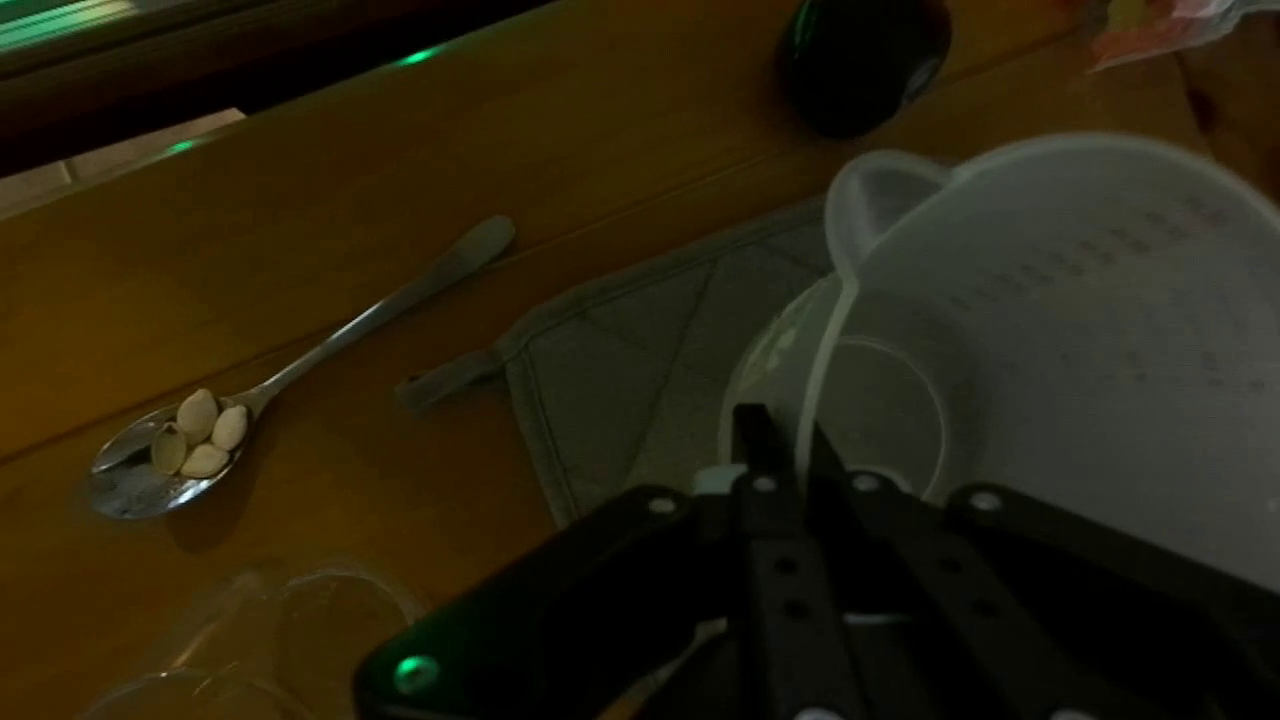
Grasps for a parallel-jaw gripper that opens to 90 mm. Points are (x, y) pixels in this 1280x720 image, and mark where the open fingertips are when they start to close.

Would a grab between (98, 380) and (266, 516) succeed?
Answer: Yes

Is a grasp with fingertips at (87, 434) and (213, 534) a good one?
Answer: Yes

